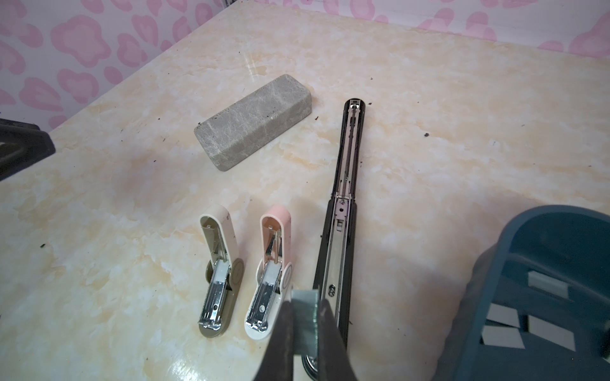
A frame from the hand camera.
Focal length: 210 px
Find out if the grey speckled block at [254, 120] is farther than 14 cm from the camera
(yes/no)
Yes

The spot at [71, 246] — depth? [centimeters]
26.4 cm

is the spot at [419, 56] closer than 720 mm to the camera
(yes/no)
Yes

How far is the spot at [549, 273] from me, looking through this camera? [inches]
7.1 in

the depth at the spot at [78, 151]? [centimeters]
35.2 cm

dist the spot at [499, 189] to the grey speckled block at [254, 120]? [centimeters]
29.2 cm

